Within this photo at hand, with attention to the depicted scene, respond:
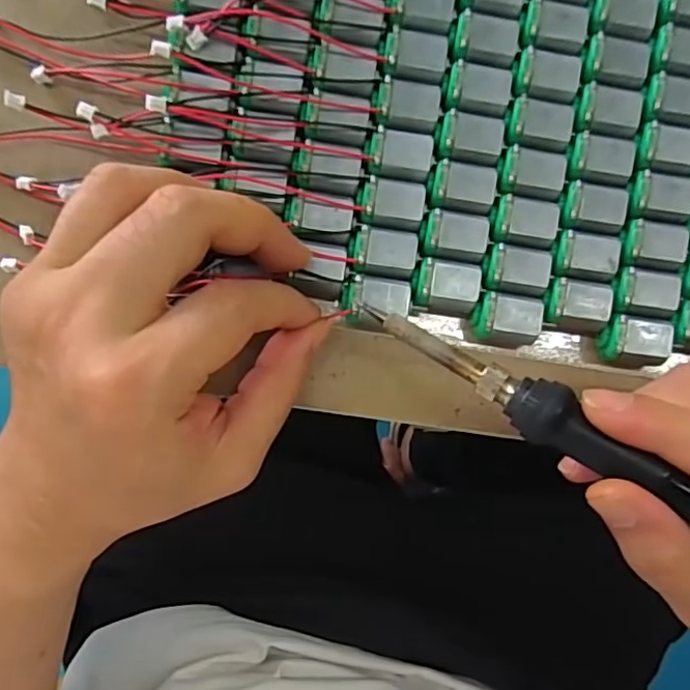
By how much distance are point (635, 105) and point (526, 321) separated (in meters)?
0.10

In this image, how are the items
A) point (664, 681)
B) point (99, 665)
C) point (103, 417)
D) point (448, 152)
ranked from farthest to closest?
1. point (664, 681)
2. point (99, 665)
3. point (448, 152)
4. point (103, 417)

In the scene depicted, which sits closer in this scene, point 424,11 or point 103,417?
point 103,417

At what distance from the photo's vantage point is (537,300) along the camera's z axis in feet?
0.83

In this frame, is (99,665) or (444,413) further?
(99,665)

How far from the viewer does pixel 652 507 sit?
0.19m

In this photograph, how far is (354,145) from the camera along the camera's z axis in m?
0.25

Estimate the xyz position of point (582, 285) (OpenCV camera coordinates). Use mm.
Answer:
(95, -22, 253)

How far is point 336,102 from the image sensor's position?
9.97 inches

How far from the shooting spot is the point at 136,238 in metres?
0.19

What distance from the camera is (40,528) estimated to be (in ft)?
0.67

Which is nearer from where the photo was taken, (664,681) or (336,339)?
(336,339)

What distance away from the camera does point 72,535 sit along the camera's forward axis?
0.21m

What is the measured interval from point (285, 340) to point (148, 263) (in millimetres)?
64

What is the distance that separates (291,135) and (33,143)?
103 millimetres

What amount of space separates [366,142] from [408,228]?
0.122ft

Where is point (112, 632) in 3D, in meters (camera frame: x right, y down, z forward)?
(-0.151, 0.186, 0.368)

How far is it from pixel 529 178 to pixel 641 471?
0.411 ft

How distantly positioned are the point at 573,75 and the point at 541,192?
48mm

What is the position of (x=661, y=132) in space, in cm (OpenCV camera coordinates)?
(12.6, -8.3, 26.1)

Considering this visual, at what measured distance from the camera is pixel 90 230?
19.2cm

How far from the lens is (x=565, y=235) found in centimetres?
25.6

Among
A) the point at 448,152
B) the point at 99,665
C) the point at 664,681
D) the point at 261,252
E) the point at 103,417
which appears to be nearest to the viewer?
the point at 103,417
